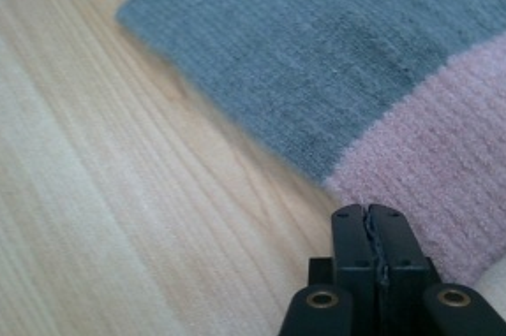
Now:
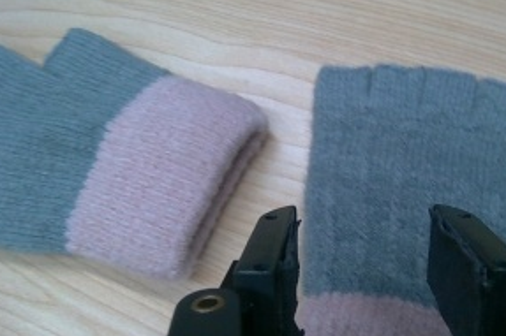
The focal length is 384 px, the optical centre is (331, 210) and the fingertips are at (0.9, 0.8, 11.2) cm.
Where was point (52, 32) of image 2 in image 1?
out of view
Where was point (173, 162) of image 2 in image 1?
out of view
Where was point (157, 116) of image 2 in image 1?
out of view
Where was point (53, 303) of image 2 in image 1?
[266, 226]
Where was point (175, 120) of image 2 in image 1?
out of view
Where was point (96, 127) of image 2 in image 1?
[433, 52]
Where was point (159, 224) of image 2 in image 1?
[466, 229]
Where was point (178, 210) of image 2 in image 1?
[498, 226]
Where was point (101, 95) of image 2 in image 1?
[442, 10]
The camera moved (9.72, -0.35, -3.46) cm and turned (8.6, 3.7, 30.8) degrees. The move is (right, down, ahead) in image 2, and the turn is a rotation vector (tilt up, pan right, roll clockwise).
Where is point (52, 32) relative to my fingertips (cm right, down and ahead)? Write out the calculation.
Same point in image 1: out of view, so can't triangulate
Estimated depth ≈ 19.3 cm
Right of the camera ≈ -14.2 cm
Down from the camera ≈ -9.1 cm
Offset = (right, down, depth) - fingertips = (-14.2, -9.1, 19.3) - (0.9, 0.8, 11.2) = (-15.1, -9.9, 8.1) cm
Would the fingertips close on that exact spot? no
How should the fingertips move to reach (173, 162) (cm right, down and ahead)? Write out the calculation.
Same point in image 1: out of view, so can't triangulate
Estimated depth ≈ 15.0 cm
Right of the camera = (x - centre x) * depth / focal length = (173 - 331) * 15.0 / 384 = -6.2 cm
Down from the camera = (y - centre y) * depth / focal length = (162 - 210) * 15.0 / 384 = -1.9 cm
Offset = (right, down, depth) - fingertips = (-6.2, -1.9, 15.0) - (0.9, 0.8, 11.2) = (-7.1, -2.7, 3.8) cm
Would the fingertips close on that exact spot? no
